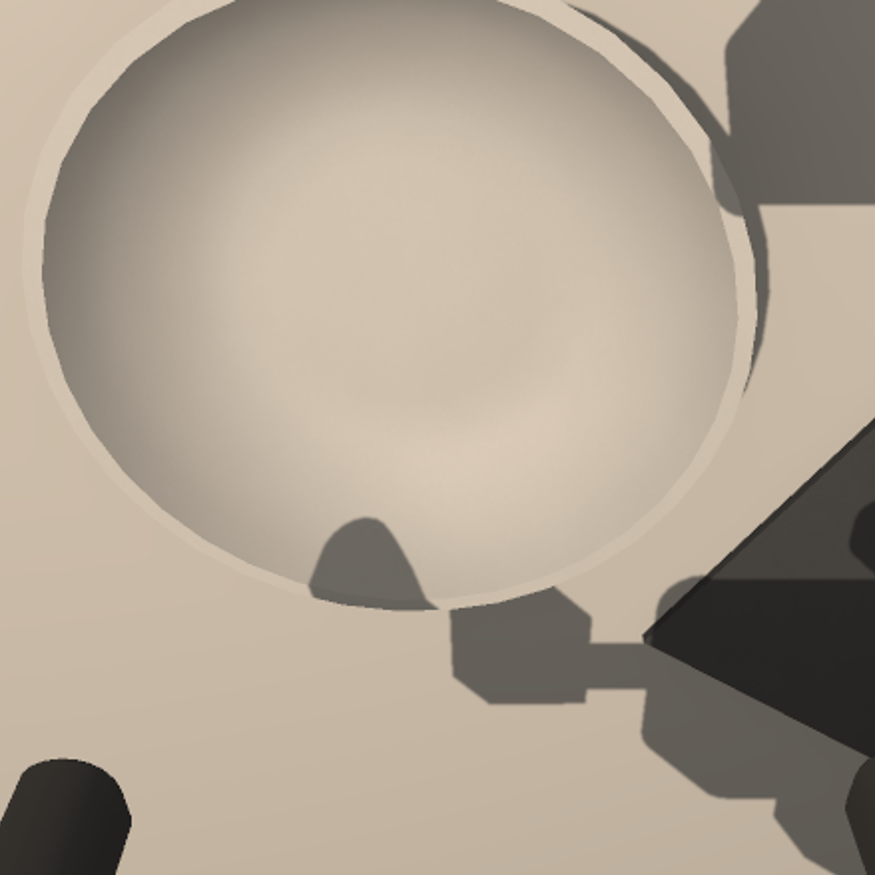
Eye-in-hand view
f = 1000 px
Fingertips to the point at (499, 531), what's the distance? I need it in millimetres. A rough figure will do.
79

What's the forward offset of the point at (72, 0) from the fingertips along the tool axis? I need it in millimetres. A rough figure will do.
94

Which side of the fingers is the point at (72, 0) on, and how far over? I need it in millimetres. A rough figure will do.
left 63

